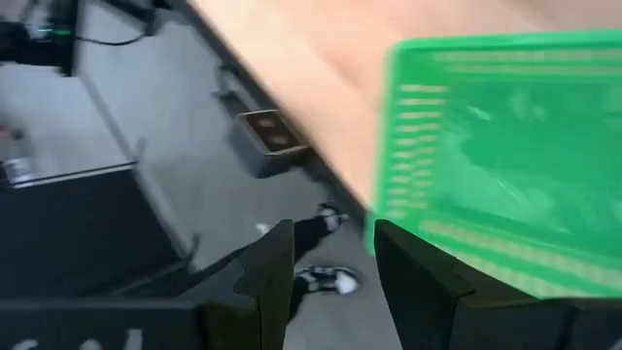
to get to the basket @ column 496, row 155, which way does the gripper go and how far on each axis 9.7 centimeters to the right, 0.5 centimeters up, 7.7 centimeters forward
